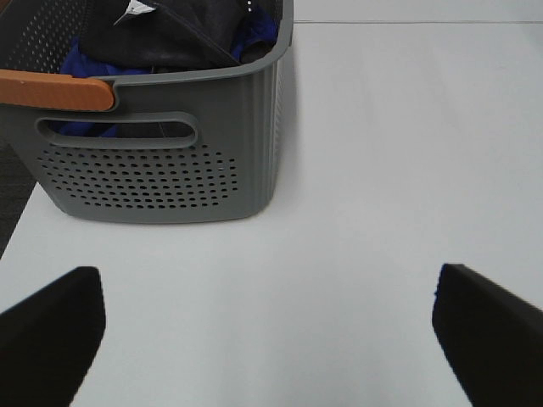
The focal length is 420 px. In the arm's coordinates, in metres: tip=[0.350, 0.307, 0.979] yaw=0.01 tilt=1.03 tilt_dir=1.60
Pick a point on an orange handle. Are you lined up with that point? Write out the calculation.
Orange handle: at (55, 89)
Where the gripper would land if lowered straight down: below the image
Offset right in the image ~ -0.143 m
Offset up in the image ~ 0.174 m
Image right, in the arm's axes = (cos(yaw), sin(yaw)) = (cos(0.01), sin(0.01)) = (1.000, 0.010)
Image up, in the arm's axes = (-sin(yaw), cos(yaw)) = (-0.010, 1.000)
Move = offset right * image right + offset up * image up = -0.143 * (1.000, 0.010) + 0.174 * (-0.010, 1.000) = (-0.145, 0.173) m
Target = tip + move = (0.350, 0.307) + (-0.145, 0.173) = (0.205, 0.480) m
Length of the move = sqrt((-0.145)**2 + 0.173**2) = 0.226 m
Lined up (within 0.02 m)? 0.226 >= 0.02, so no
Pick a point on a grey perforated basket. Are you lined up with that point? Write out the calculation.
Grey perforated basket: at (162, 178)
Where the gripper would land if lowered straight down: below the image
Offset right in the image ~ -0.096 m
Offset up in the image ~ 0.183 m
Image right, in the arm's axes = (cos(yaw), sin(yaw)) = (cos(0.01), sin(0.01)) = (1.000, 0.010)
Image up, in the arm's axes = (-sin(yaw), cos(yaw)) = (-0.010, 1.000)
Move = offset right * image right + offset up * image up = -0.096 * (1.000, 0.010) + 0.183 * (-0.010, 1.000) = (-0.098, 0.182) m
Target = tip + move = (0.350, 0.307) + (-0.098, 0.182) = (0.252, 0.489) m
Length of the move = sqrt((-0.098)**2 + 0.182**2) = 0.207 m
Lined up (within 0.02 m)? 0.207 >= 0.02, so no
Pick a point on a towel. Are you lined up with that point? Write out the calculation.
Towel: at (174, 35)
Where the gripper would land if lowered straight down: below the image
Offset right in the image ~ -0.100 m
Offset up in the image ~ 0.338 m
Image right, in the arm's axes = (cos(yaw), sin(yaw)) = (cos(0.01), sin(0.01)) = (1.000, 0.010)
Image up, in the arm's axes = (-sin(yaw), cos(yaw)) = (-0.010, 1.000)
Move = offset right * image right + offset up * image up = -0.100 * (1.000, 0.010) + 0.338 * (-0.010, 1.000) = (-0.103, 0.337) m
Target = tip + move = (0.350, 0.307) + (-0.103, 0.337) = (0.247, 0.644) m
Length of the move = sqrt((-0.103)**2 + 0.337**2) = 0.352 m
Lined up (within 0.02 m)? 0.352 >= 0.02, so no
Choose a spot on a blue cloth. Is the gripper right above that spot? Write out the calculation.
Blue cloth: at (81, 59)
Where the gripper would land if lowered straight down: below the image
Offset right in the image ~ -0.210 m
Offset up in the image ~ 0.347 m
Image right, in the arm's axes = (cos(yaw), sin(yaw)) = (cos(0.01), sin(0.01)) = (1.000, 0.010)
Image up, in the arm's axes = (-sin(yaw), cos(yaw)) = (-0.010, 1.000)
Move = offset right * image right + offset up * image up = -0.210 * (1.000, 0.010) + 0.347 * (-0.010, 1.000) = (-0.213, 0.345) m
Target = tip + move = (0.350, 0.307) + (-0.213, 0.345) = (0.137, 0.652) m
Length of the move = sqrt((-0.213)**2 + 0.345**2) = 0.405 m
Lined up (within 0.02 m)? 0.405 >= 0.02, so no
